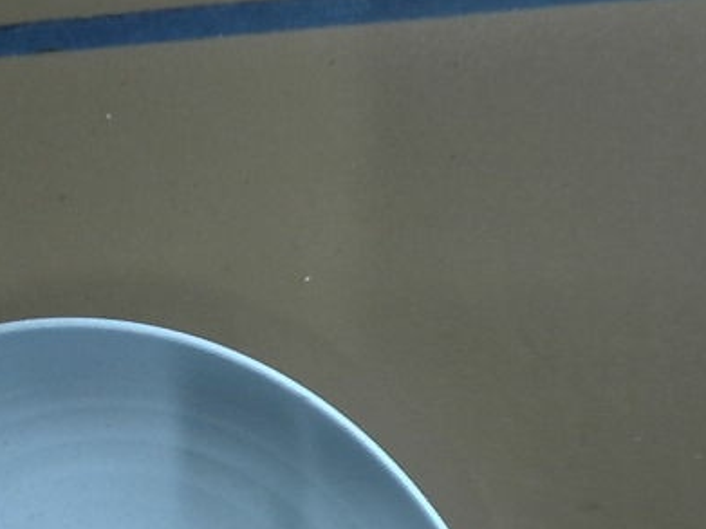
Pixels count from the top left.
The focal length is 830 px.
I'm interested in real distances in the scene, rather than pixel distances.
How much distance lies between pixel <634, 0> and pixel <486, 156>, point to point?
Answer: 5.7 cm
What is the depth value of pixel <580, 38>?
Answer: 22.4 cm
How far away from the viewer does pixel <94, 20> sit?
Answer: 25.1 cm
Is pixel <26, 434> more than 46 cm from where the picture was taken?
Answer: no
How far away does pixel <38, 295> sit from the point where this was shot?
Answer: 24.4 cm
